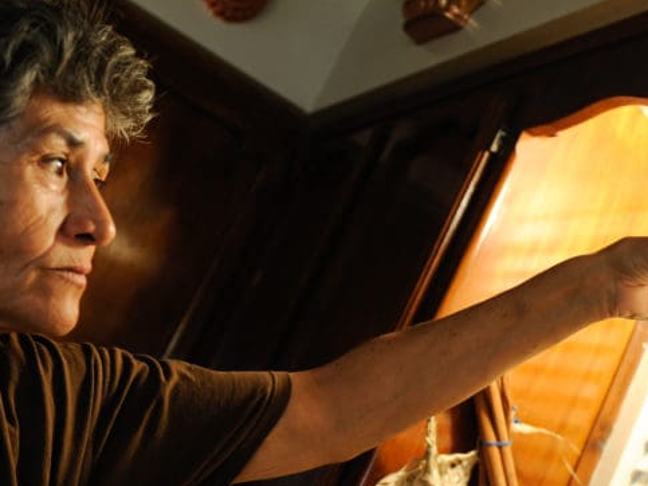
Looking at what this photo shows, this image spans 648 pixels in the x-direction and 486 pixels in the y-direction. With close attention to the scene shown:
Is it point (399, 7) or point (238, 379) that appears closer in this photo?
point (238, 379)

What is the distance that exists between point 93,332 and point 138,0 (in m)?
0.86

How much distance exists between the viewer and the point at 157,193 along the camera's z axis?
2434mm

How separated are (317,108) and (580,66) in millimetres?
1088

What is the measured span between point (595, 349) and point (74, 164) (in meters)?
1.11

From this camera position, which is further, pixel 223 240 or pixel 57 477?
pixel 223 240

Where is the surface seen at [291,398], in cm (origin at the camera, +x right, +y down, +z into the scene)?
(-4, 18, 110)

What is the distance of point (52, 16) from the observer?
953mm

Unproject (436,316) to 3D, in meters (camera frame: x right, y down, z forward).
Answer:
(0.19, 0.13, 1.64)

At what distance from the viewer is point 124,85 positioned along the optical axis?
103 centimetres

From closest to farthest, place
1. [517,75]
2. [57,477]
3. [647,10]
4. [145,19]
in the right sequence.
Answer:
[57,477], [647,10], [517,75], [145,19]

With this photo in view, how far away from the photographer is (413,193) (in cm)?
190

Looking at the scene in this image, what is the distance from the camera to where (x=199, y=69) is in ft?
8.29

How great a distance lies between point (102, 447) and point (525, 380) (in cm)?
85

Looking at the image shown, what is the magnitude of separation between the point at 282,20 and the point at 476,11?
2.60 feet

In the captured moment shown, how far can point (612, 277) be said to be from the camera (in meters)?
1.06

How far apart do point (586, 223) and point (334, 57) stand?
45.8 inches

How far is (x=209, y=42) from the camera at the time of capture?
253cm

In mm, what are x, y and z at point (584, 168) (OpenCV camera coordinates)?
(453, -128, 1729)

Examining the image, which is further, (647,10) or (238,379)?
(647,10)

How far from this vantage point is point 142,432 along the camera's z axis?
1.03 meters

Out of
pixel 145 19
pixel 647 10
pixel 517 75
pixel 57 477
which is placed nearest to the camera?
pixel 57 477

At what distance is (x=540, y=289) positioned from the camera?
1084 mm
